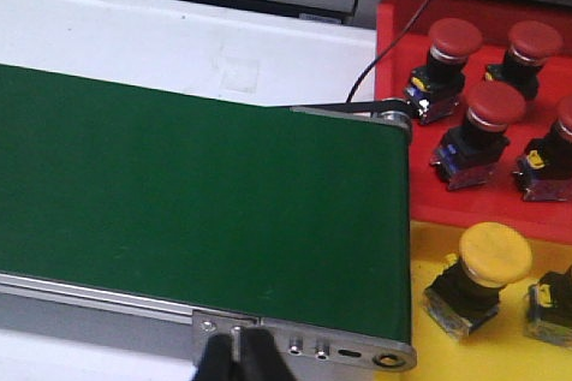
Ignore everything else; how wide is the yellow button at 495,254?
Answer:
The yellow button at 495,254: about 3.7 cm.
